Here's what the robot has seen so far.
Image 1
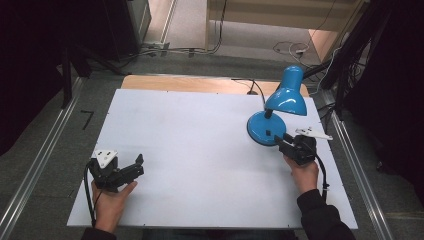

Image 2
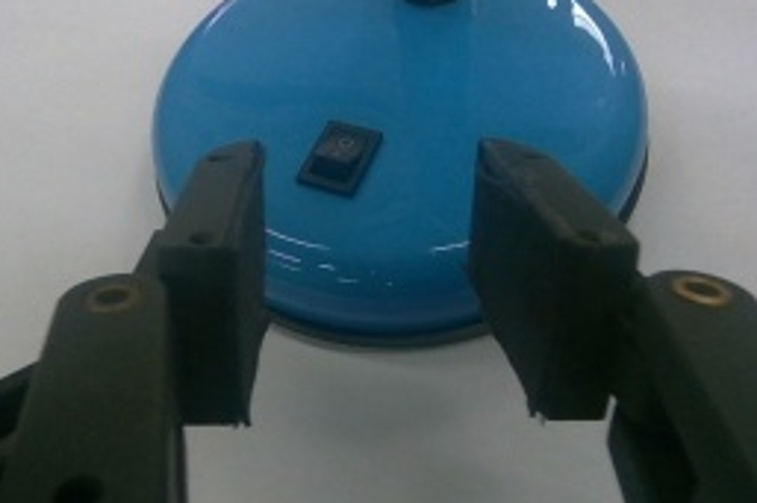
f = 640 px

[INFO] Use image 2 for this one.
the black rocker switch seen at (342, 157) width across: 1.3 cm
